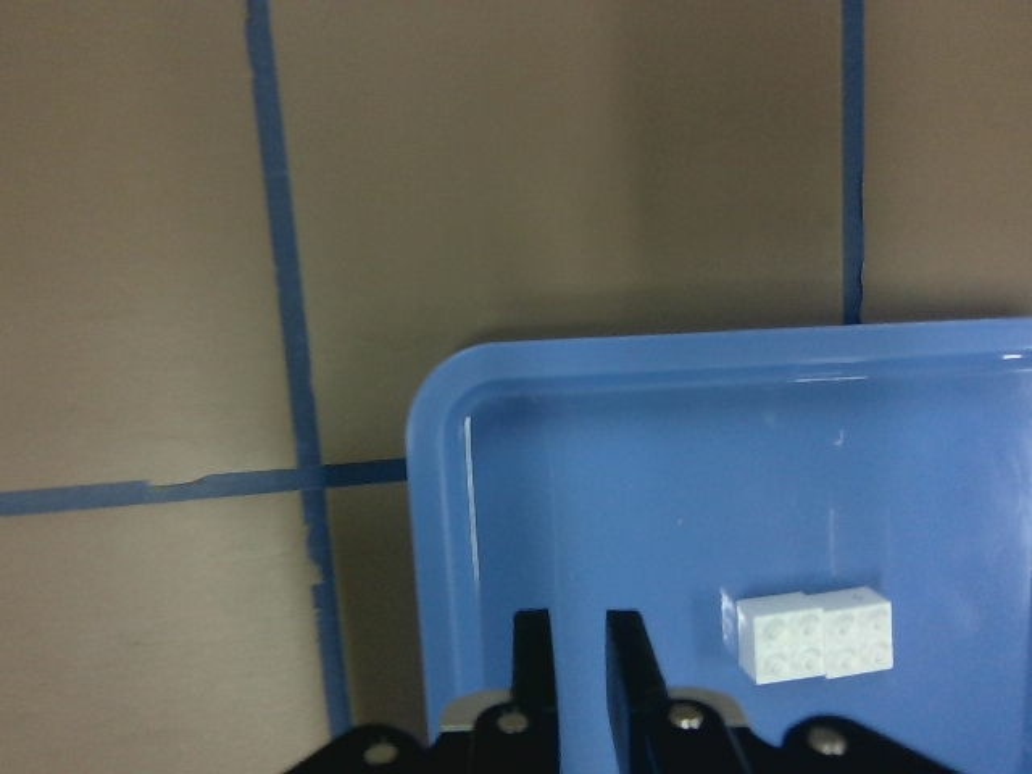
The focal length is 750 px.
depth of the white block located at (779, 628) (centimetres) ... 32.2
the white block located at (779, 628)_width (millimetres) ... 37
